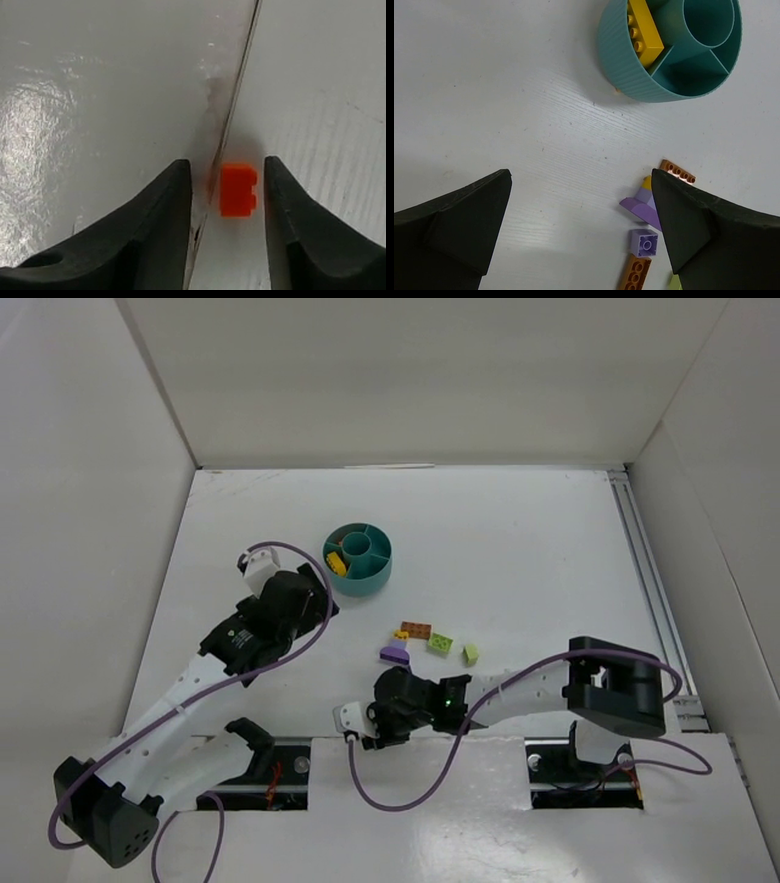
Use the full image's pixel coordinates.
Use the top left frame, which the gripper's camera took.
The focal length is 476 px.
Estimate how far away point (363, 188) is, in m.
0.162
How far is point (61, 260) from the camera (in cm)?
7.3
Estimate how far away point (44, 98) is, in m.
0.145
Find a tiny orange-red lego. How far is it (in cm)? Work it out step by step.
Pixel: (237, 189)
Edge pixels: (238, 163), (238, 217)
Size in the image = 217 - 163 = 54 px
Actual size ~ 1.7 cm
Depth = focal length * actual size / size in the image = 476 * 1.7 / 54 = 15.0 cm
